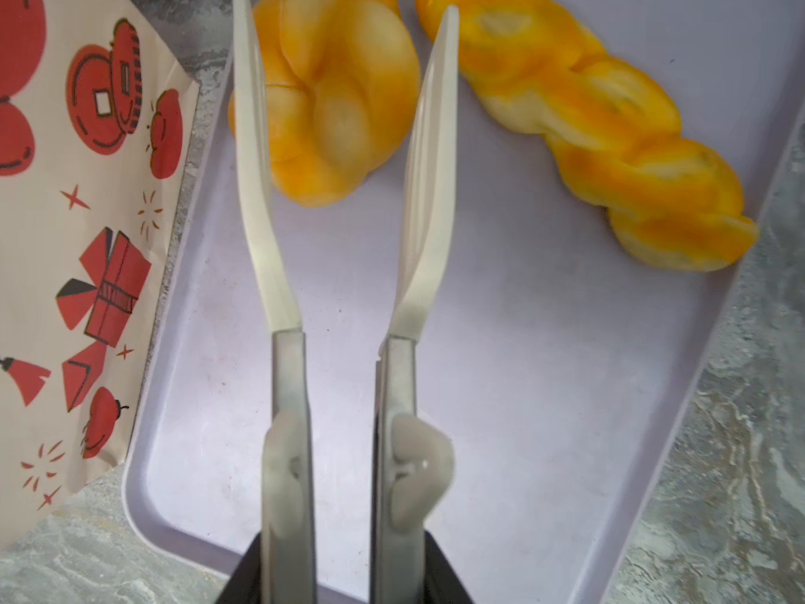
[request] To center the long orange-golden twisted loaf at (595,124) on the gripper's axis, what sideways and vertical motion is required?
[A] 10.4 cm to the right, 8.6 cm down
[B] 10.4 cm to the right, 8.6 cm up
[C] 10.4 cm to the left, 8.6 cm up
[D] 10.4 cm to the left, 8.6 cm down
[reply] B
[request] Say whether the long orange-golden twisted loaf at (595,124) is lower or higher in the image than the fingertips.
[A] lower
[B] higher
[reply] B
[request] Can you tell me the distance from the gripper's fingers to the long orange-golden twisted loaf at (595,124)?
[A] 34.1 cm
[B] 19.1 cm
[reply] B
